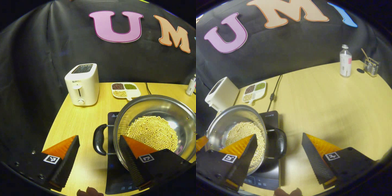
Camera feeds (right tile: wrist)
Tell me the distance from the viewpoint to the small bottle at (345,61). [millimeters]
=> roughly 324 millimeters
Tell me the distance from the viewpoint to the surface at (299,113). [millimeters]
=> roughly 316 millimeters
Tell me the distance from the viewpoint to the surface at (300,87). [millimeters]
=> roughly 415 millimeters
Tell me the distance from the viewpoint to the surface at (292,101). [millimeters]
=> roughly 365 millimeters
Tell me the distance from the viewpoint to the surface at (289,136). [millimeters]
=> roughly 259 millimeters
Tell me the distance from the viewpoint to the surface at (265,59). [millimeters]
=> roughly 433 millimeters
